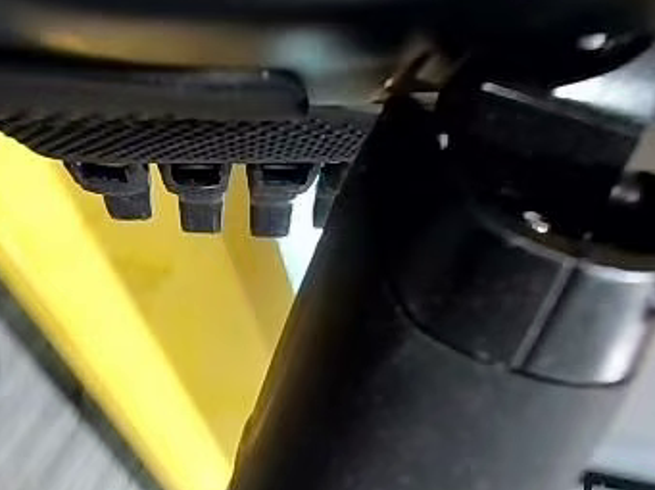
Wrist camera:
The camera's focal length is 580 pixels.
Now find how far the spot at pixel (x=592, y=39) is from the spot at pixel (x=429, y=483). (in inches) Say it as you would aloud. two inches
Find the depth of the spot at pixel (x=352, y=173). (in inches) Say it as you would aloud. three inches
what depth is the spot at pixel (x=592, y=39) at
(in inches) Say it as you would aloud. two inches
